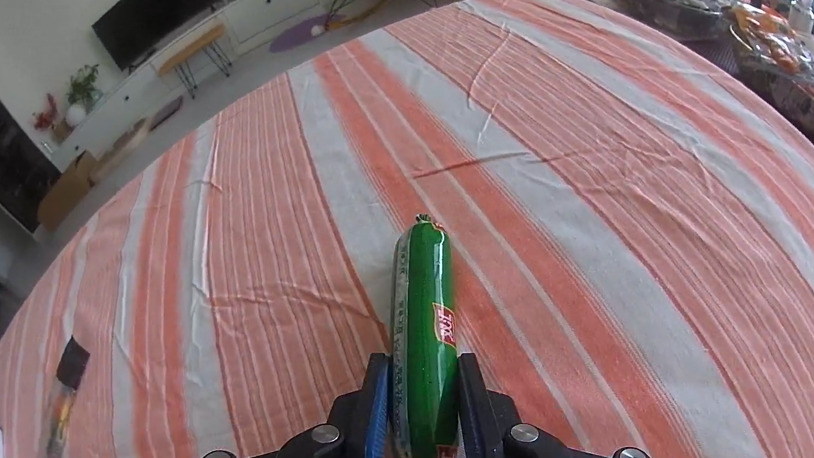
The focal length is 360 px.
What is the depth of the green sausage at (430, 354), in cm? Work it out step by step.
Real size ≈ 2.1 cm
Edges: (391, 354), (457, 354)
Size in the image = 457 − 391 = 66 px
Depth = focal length × real size / size in the image = 360 × 2.1 / 66 = 11.5 cm
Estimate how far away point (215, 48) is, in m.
1.73
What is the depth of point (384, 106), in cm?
23.5
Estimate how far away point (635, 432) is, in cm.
10.5
